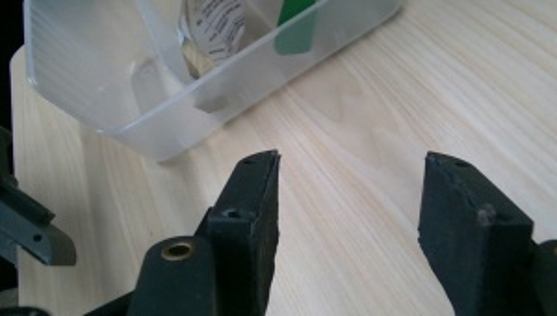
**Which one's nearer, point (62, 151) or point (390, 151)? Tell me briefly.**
Point (390, 151), it seems.

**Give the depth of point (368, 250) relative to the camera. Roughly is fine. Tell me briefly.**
20 cm, roughly.

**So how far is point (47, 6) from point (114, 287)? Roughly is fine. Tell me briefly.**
That's roughly 20 cm.

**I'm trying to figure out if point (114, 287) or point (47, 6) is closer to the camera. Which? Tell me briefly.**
Point (114, 287) is the nearer one.

